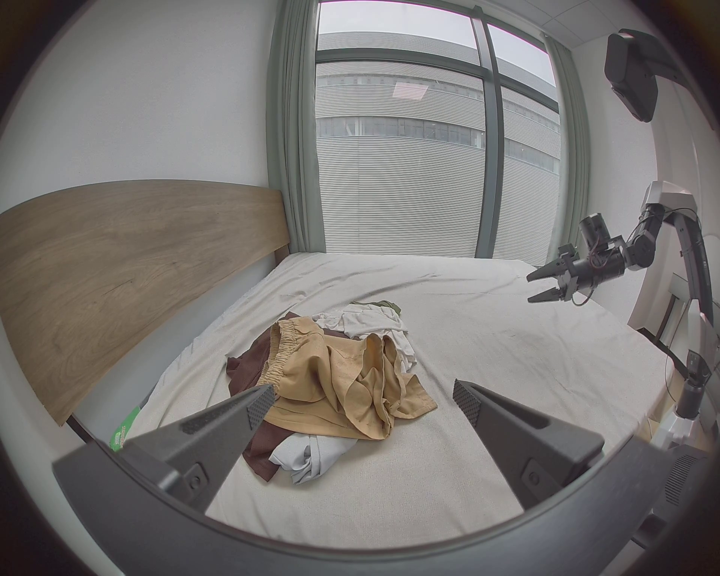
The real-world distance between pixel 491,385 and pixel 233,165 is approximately 1.33m.
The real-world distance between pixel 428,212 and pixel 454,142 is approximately 0.63m.
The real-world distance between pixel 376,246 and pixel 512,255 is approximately 1.23m.
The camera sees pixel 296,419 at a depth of 0.26m.
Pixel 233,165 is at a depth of 0.77m.
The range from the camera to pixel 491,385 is 0.37m.
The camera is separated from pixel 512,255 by 1.44m.
